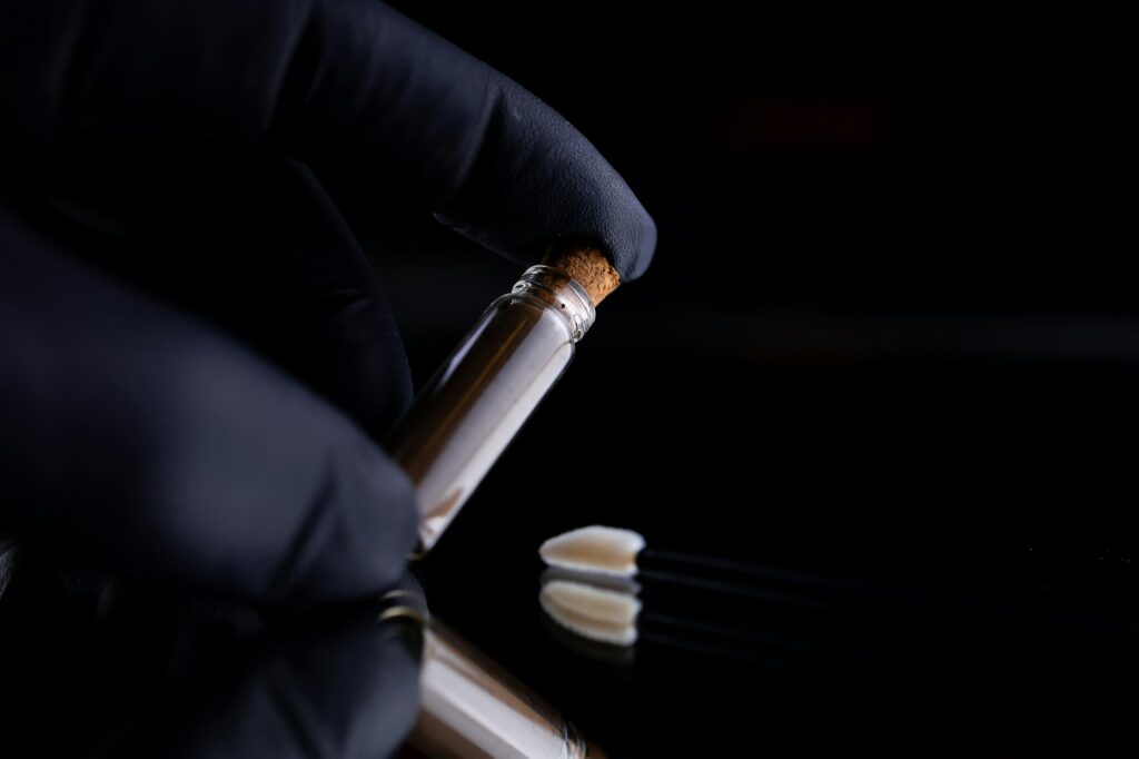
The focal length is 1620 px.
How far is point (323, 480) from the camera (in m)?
0.17
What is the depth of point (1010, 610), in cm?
20.3
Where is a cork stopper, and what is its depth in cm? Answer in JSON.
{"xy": [585, 269], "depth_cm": 19.8}
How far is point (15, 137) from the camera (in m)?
0.17
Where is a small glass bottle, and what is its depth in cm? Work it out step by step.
Pixel: (489, 390)
Edge pixels: (419, 552), (592, 250)
Size in pixels = √((592 − 419)² + (552 − 250)²) = 348 px
Physical size ≈ 3.9 cm
Depth = focal length × physical size / size in pixels = 1620 × 3.9 / 348 = 18.2 cm
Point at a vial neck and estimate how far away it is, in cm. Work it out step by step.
Pixel: (558, 296)
Edge pixels: (524, 272), (592, 323)
Size in pixels = √((592 − 524)² + (323 − 272)²) = 85 px
Physical size ≈ 1.0 cm
Depth = focal length × physical size / size in pixels = 1620 × 1.0 / 85 = 19.1 cm
